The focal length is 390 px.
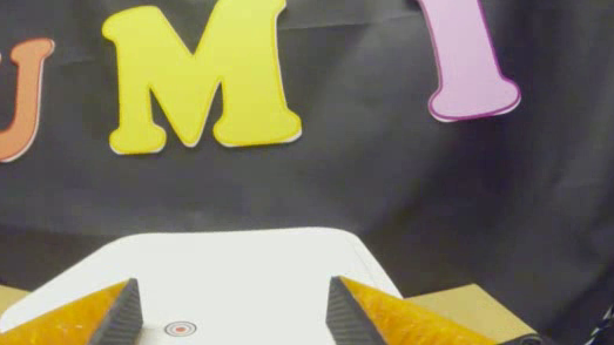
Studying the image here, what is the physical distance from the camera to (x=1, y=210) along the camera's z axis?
2.077 ft

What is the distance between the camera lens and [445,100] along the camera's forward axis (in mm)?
583

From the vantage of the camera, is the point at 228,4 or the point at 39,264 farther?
the point at 39,264

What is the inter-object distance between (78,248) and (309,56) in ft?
2.019

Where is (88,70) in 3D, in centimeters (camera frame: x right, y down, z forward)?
(-41.7, -21.6, 61.0)

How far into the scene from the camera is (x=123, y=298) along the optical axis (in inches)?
5.30

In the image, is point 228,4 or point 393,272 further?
point 393,272

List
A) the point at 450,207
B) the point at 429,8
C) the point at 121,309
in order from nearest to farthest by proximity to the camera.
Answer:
the point at 121,309 < the point at 429,8 < the point at 450,207

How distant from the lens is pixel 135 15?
1.944ft

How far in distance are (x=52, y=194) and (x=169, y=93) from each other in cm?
34.8

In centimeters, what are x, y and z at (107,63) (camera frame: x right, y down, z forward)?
(-37.3, -22.8, 60.9)

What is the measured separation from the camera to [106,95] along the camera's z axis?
0.617 meters

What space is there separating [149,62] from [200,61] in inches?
3.82

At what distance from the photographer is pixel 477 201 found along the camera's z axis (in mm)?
632

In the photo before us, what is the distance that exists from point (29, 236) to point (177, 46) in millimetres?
563

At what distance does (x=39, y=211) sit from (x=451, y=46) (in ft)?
2.853

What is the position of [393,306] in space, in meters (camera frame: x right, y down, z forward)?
(0.036, 0.060, 0.137)

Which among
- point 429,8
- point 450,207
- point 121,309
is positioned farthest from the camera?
point 450,207

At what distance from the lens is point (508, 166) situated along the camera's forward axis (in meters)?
0.614

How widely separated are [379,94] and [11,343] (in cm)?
60.2

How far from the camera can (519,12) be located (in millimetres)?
552

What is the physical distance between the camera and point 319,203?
63.9cm

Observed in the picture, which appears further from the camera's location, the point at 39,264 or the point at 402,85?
the point at 39,264
